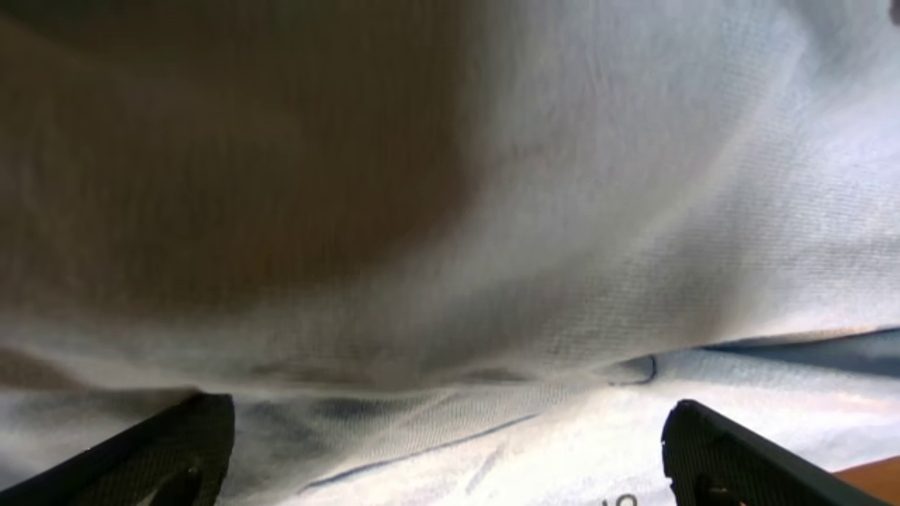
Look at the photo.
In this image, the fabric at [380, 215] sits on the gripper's left.
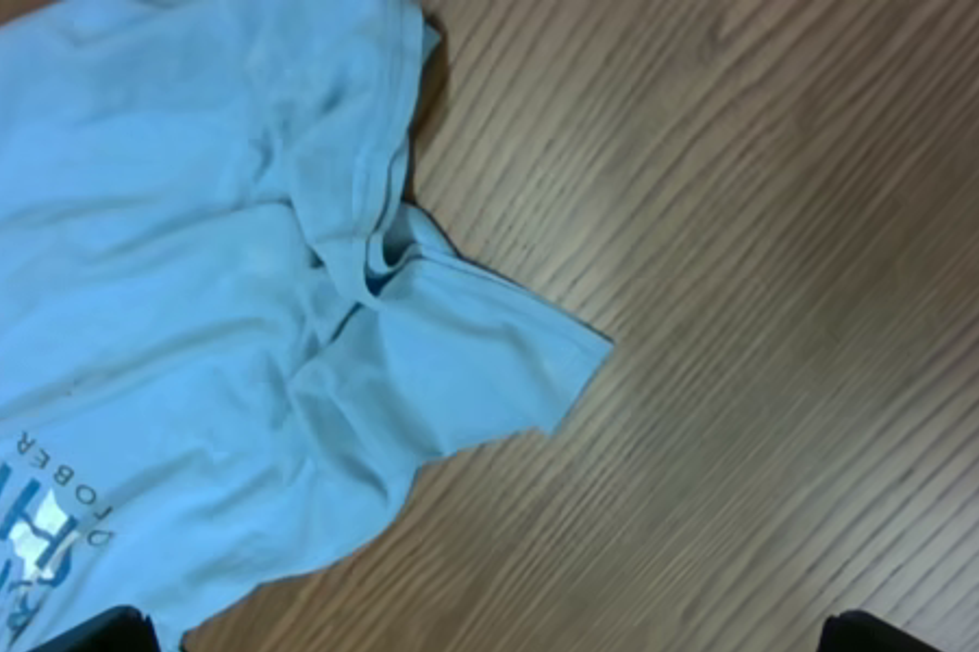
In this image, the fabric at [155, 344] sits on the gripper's left.
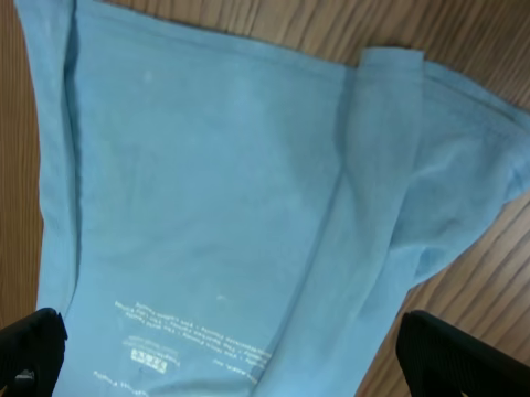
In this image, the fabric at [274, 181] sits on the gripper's right.
